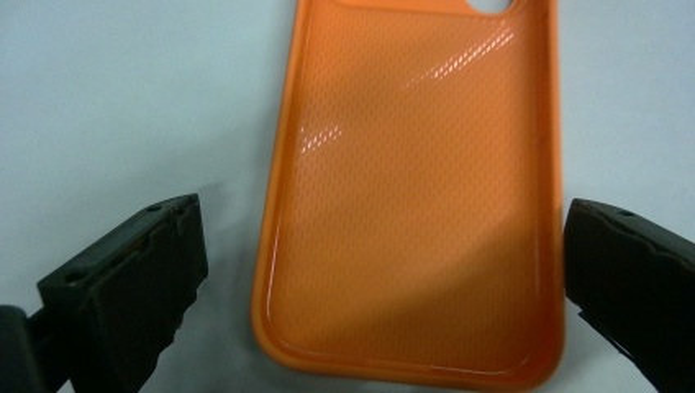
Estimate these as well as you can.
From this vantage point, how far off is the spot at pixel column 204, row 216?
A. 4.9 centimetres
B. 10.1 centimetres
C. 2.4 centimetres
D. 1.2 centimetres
B
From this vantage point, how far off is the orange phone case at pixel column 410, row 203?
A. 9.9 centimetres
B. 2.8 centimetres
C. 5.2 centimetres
A
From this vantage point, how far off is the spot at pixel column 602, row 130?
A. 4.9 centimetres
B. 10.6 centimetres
B
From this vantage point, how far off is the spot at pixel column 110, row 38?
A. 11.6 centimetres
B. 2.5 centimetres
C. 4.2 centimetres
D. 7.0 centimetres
A
